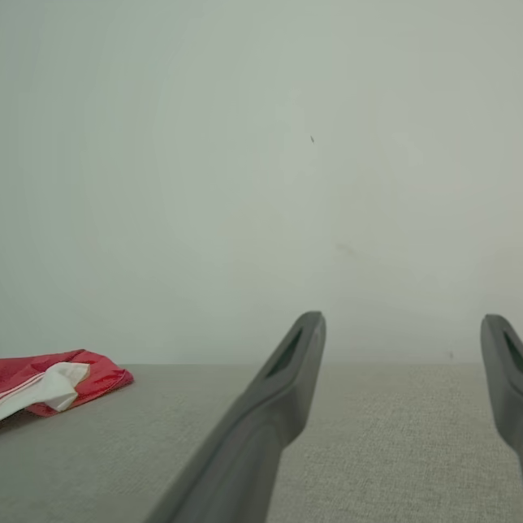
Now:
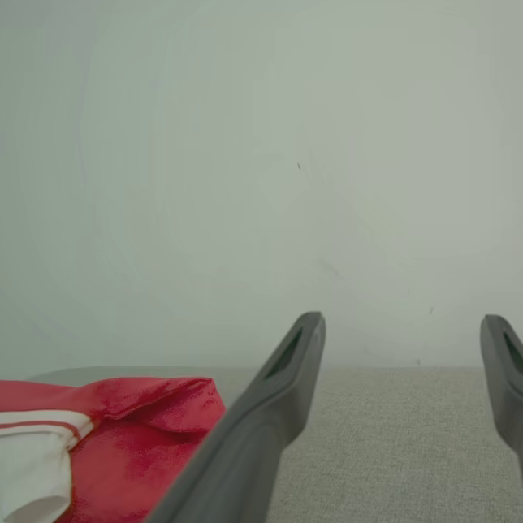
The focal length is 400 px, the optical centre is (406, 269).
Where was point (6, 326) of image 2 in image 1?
[23, 321]
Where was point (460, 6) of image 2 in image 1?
out of view
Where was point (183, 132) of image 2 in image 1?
[184, 107]
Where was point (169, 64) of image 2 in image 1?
[164, 31]
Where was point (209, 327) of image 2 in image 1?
[223, 319]
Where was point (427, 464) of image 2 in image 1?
[469, 497]
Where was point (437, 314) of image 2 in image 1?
[469, 301]
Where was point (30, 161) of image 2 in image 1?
[32, 148]
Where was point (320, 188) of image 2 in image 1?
[334, 162]
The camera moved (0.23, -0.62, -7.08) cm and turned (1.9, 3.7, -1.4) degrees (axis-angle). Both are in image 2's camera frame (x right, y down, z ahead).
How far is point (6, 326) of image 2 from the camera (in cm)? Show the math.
Match in image 1: (23, 321)
Lens distortion: too large to triangulate
Depth by eye ~ 81.3 cm
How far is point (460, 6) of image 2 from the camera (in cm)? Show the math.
Match in image 1: out of view, so can't triangulate
Depth by eye ~ 50.1 cm
